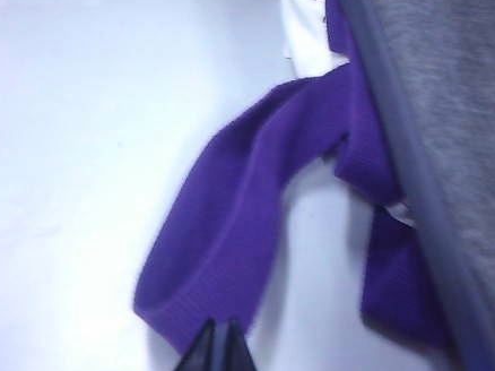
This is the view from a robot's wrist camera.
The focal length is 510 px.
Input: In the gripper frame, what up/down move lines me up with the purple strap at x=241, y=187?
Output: 5.5cm down
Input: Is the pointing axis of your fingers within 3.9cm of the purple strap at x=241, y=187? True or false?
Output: false
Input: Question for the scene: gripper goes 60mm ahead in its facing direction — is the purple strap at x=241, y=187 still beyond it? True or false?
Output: true
